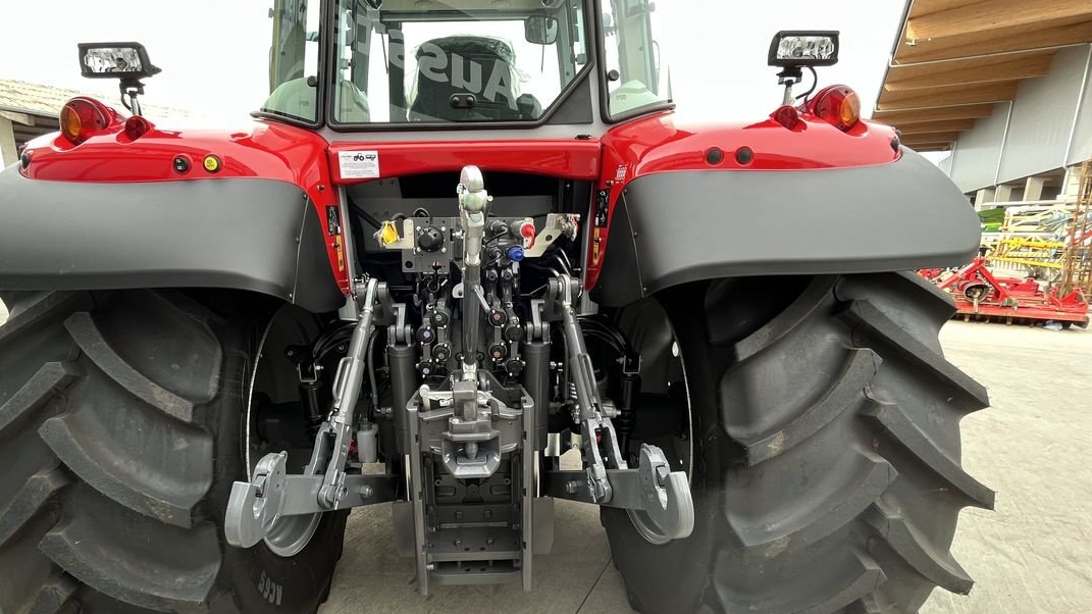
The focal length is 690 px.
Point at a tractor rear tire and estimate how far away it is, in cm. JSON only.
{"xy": [126, 496], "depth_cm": 141.2}
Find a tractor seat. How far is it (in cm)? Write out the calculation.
Position in the image: (468, 83)
Edge pixels: (417, 73), (537, 103)
Apparent size = √((537 − 417)² + (103 − 73)²) = 124 px
Physical size ≈ 37.9 cm
Distance = focal length × physical size / apparent size = 690 × 37.9 / 124 = 210.9 cm
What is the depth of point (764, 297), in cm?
157.4
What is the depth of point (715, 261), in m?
1.40
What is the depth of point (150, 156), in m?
1.52
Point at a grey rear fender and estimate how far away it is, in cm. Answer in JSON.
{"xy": [144, 239], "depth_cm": 141.1}
